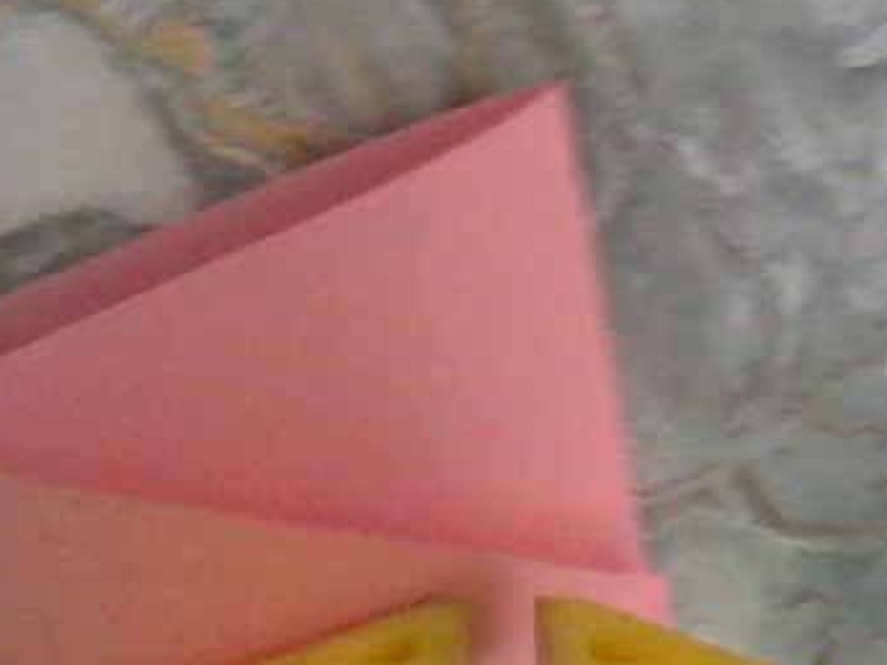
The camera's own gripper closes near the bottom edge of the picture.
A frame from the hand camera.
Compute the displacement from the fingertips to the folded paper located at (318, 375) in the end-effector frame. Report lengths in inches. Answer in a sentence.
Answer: The folded paper located at (318, 375) is 0.6 in to the left, 1.2 in up and 0.0 in back.
